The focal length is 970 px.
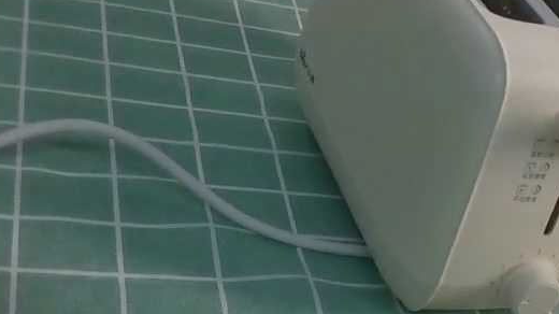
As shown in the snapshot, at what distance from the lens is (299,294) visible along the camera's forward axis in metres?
0.510

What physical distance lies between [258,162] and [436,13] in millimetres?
176

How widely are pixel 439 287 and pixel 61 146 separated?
0.228m

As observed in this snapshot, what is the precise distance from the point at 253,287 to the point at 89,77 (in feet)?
0.651

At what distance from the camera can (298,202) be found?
0.578 meters

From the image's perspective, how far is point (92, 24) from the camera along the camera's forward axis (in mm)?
689

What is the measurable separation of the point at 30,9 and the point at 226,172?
19.5cm

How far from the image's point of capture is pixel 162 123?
0.611 metres

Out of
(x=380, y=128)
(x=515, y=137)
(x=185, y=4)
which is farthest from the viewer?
(x=185, y=4)

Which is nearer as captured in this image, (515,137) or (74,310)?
(515,137)

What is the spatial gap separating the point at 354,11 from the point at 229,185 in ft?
0.405

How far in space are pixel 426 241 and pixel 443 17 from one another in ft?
0.358

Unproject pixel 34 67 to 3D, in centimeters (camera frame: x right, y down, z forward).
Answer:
(-14.6, -5.3, 62.6)

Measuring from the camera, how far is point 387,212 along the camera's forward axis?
0.509 meters

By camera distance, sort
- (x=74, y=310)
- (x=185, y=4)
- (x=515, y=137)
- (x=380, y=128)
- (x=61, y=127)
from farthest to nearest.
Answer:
(x=185, y=4), (x=61, y=127), (x=380, y=128), (x=74, y=310), (x=515, y=137)

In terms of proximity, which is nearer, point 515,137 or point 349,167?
point 515,137

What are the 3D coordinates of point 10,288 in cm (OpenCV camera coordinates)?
(-12.3, 6.2, 46.9)

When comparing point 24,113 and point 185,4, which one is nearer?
point 24,113

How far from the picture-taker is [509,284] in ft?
1.592

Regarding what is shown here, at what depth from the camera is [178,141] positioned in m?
0.601

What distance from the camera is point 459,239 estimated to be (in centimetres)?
46.2

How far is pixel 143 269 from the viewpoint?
0.501 m

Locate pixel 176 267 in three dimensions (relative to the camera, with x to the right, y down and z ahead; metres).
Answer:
(-0.052, 0.057, 0.507)
